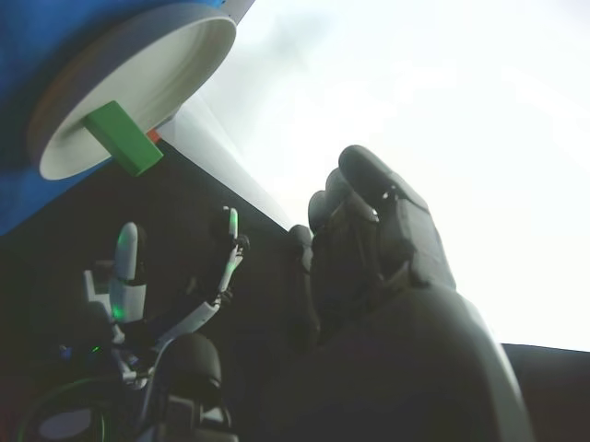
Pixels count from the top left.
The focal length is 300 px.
### Estimate how far from the lens the point at (132, 138) is.
0.279 m

### What's the camera's distance to the point at (97, 122)?
0.265 m

### What's the length of the vector from the point at (132, 138) to the point at (97, 122)?
0.029 m

